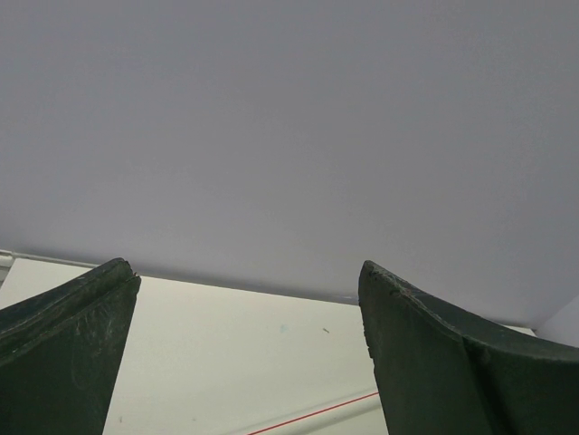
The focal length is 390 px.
I'd like the distance from the camera to point [321, 111]. Give it in cm.
Answer: 52.3
What's the distance to point [319, 325] from the camera position? Give it in cm.
Answer: 70.2
Check whether the distance from the camera to point [540, 94] exceeds 30 centimetres. Write 1 for yes and 0 for no.
Answer: 1
Point [469, 140] is how far from the camera? Give it in cm.
Answer: 59.6
how far is point [118, 63] from point [321, 111] in real life
Give it in cm.
Answer: 25.6
Depth to point [42, 33], please. Give it in cm.
Answer: 40.2
Guess how far point [118, 63] is from the lens. Give it in cm.
Answer: 43.6
